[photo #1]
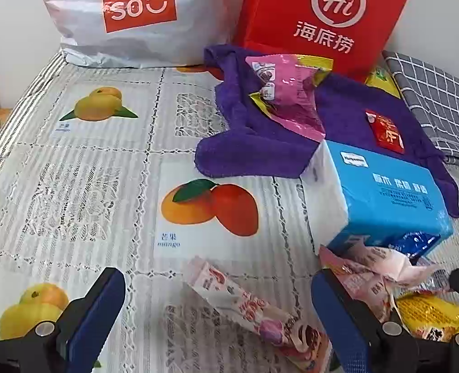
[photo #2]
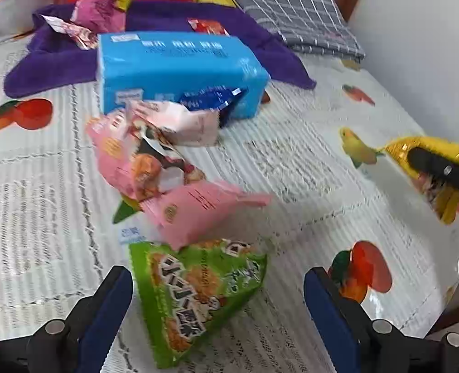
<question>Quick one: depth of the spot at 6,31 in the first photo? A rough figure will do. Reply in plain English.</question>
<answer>About 362 millimetres.</answer>
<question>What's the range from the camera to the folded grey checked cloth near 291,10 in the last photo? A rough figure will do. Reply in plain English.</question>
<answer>Looks like 513 millimetres.</answer>
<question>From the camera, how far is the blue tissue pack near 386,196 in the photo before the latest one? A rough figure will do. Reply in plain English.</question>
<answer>Somewhere near 208 millimetres.</answer>
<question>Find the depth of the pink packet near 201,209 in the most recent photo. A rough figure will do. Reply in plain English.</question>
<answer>About 153 millimetres from the camera.</answer>
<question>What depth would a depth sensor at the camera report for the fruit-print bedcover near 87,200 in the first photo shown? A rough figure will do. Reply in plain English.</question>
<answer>Around 207 millimetres.</answer>
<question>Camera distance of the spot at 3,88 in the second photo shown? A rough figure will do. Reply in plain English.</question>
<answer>204 millimetres from the camera.</answer>
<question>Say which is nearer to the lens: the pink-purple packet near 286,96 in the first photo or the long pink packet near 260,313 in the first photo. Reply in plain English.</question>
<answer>The long pink packet is nearer the lens.</answer>
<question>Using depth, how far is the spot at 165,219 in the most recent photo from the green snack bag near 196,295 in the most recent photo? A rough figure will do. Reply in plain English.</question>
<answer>47 millimetres</answer>
